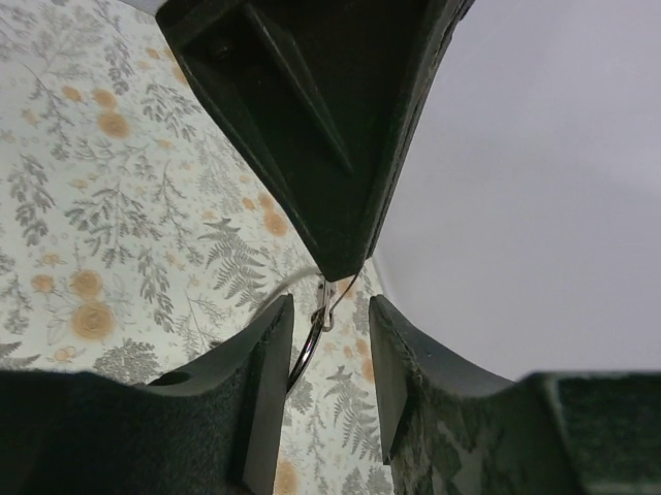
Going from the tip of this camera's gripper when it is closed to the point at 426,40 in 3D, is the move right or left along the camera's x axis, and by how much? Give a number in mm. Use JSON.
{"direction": "right", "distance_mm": 21}

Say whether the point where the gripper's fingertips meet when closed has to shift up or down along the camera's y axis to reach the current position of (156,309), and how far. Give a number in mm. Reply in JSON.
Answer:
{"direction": "down", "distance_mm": 47}

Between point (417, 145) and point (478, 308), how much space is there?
0.33 meters

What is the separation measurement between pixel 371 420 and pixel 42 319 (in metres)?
0.46

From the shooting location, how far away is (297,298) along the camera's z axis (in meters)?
0.62

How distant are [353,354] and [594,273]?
385 mm

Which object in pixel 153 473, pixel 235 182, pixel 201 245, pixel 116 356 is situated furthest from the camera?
pixel 235 182

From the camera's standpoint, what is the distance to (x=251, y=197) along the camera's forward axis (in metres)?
0.64

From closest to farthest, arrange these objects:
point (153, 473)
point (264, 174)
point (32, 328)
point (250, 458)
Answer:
1. point (153, 473)
2. point (250, 458)
3. point (264, 174)
4. point (32, 328)

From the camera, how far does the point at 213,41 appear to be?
98 mm

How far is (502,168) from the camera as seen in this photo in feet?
2.24

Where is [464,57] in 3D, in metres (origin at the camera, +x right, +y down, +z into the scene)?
(0.237, -0.356, 0.731)

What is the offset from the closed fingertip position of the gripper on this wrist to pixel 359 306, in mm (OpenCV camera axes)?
(47, 80, 577)

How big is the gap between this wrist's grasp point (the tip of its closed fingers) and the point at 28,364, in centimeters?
35.0

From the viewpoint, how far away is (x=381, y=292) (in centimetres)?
79.4

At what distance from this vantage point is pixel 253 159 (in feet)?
0.37

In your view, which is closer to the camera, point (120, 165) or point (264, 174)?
point (264, 174)

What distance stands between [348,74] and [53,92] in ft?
1.73

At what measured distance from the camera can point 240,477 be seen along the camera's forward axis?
0.07 m

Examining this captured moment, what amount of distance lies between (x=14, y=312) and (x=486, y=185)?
26.43 inches

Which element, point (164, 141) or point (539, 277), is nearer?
point (164, 141)

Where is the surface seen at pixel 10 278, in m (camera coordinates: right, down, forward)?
(-0.301, 0.025, 0.371)

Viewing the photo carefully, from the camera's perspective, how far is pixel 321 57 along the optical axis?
0.326 ft

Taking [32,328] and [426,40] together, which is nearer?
[426,40]

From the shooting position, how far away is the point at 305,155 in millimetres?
113

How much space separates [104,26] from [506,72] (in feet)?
2.07

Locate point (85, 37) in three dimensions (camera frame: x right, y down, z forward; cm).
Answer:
(-33.7, -29.1, 54.0)
